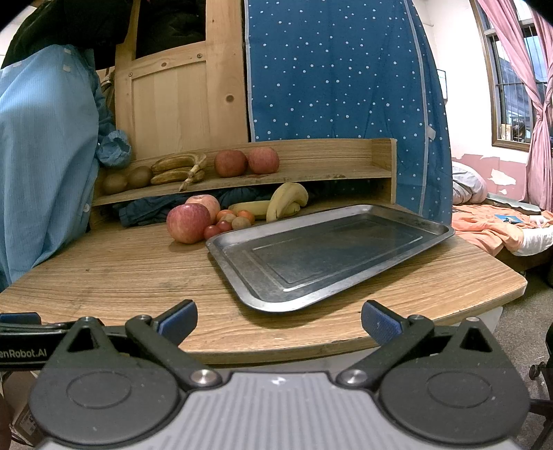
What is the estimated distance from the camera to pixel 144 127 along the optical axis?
536 mm

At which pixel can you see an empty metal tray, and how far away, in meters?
(328,249), 0.306 meters

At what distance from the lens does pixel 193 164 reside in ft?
1.67

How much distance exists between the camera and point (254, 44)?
1.553ft

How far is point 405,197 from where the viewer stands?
23.14 inches

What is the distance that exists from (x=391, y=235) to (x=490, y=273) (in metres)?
0.15

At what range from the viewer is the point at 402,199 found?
594 mm

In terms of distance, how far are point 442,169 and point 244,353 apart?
1.991ft

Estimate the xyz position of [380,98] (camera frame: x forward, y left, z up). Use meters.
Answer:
(0.510, -0.244, 0.338)

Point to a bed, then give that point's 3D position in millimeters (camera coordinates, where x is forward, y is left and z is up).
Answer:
(498,222), at (1178, -1400, 113)

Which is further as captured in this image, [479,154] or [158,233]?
[479,154]

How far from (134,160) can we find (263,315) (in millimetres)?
571

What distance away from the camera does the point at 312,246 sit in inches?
12.53

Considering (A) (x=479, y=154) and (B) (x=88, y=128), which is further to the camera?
(A) (x=479, y=154)

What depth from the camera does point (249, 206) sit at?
43.7 cm

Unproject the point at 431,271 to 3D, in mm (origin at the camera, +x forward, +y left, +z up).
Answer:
(230, -159, -33)

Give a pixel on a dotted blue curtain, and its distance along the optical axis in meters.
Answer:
[339, 76], 0.498 meters

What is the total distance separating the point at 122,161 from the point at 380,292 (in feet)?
1.92

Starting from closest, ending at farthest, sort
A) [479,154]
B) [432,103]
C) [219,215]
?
[219,215] → [432,103] → [479,154]

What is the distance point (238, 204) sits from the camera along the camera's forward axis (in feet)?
1.47
